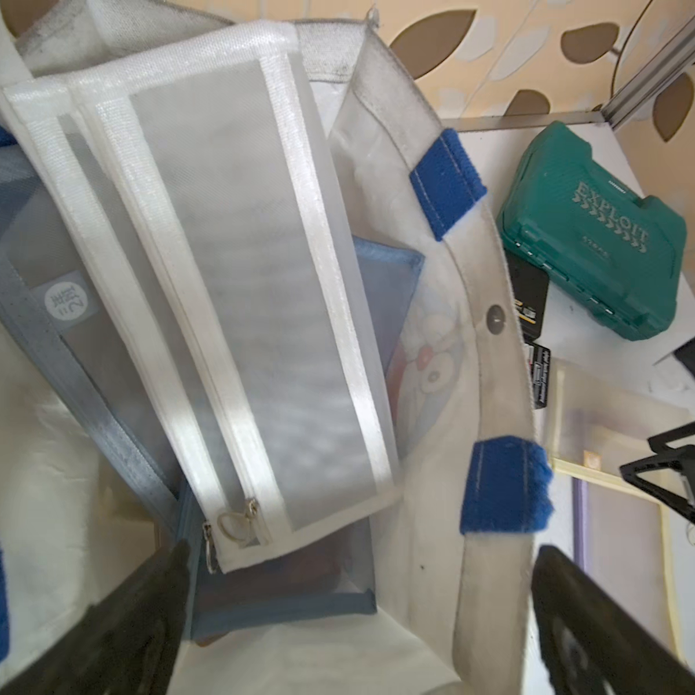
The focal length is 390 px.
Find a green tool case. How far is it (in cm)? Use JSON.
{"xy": [607, 240], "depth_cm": 47.2}
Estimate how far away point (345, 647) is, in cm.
18.2
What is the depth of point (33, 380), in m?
0.180
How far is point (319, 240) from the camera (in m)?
0.169
